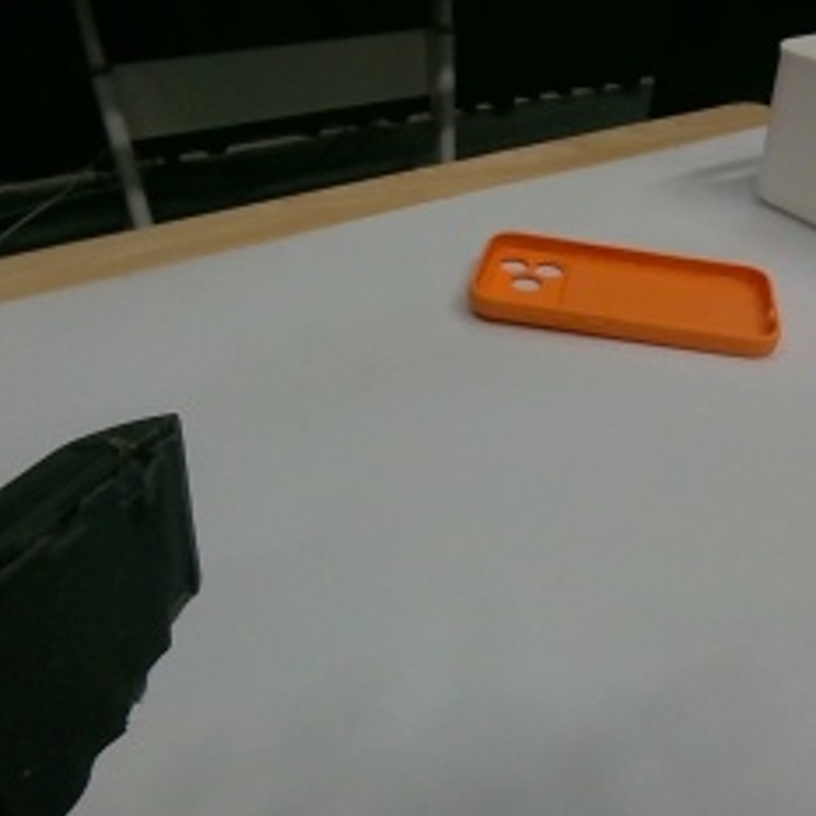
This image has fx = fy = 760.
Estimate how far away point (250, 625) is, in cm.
23.3
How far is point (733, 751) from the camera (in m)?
0.209
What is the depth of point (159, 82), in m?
1.516
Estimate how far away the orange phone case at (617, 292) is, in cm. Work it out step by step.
Actual size ≈ 15.4 cm
Edges: (476, 272), (774, 315)
Apparent size = √((774 − 476)² + (315 − 272)²) = 301 px
Distance from the camera = focal length × actual size / apparent size = 760 × 15.4 / 301 = 38.9 cm
